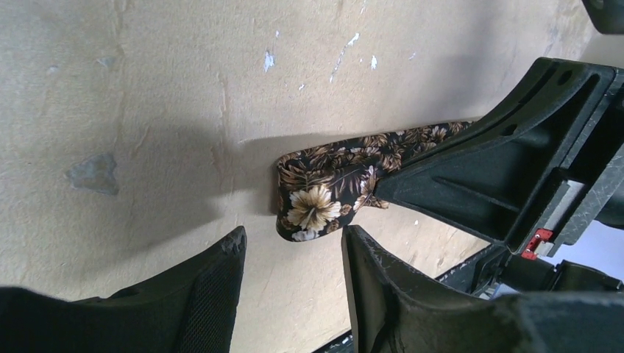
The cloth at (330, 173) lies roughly 3.6 cm from the fingertips.
